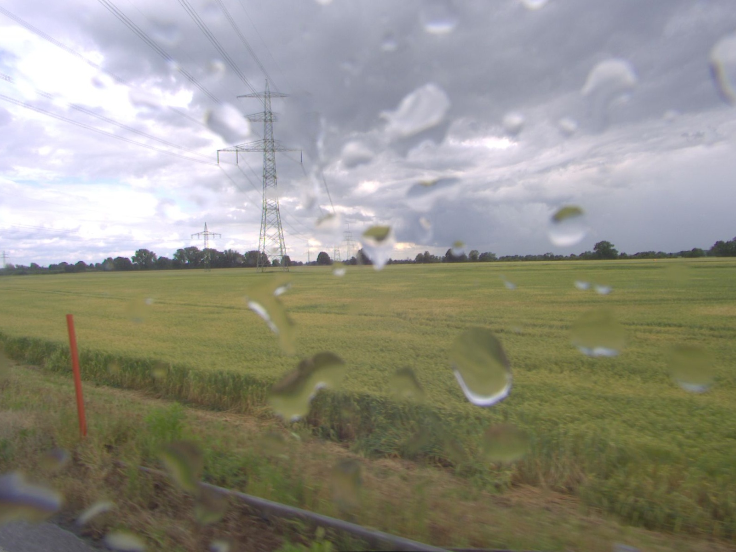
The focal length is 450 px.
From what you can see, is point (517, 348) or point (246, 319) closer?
point (517, 348)

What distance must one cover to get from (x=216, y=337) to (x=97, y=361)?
437cm

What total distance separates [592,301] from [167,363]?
25040mm

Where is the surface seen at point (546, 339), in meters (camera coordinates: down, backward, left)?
(1.91, -13.89, -5.58)

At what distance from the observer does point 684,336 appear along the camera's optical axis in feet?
47.0

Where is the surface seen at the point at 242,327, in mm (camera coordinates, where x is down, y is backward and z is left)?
(1960, -17950, 4922)

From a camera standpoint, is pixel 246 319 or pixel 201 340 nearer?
pixel 201 340

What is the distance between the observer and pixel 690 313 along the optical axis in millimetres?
19477

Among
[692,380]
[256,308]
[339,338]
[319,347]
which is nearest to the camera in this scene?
[692,380]

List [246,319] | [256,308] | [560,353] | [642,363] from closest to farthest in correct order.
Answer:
[642,363] → [560,353] → [246,319] → [256,308]

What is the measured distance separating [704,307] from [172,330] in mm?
24697

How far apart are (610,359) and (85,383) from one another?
39.7 ft

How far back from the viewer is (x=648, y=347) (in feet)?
40.3

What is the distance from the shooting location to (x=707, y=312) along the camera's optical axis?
1956 centimetres

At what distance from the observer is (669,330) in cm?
1534

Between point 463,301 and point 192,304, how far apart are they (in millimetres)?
18982

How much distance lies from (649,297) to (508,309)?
12.8 meters

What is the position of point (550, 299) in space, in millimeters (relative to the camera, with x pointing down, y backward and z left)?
(1500, -29770, -12209)

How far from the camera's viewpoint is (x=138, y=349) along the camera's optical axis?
12.1 metres

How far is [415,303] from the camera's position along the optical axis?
2884cm

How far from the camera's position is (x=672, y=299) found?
1067 inches

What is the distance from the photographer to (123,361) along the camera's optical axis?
1102cm

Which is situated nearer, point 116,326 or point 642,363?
point 642,363
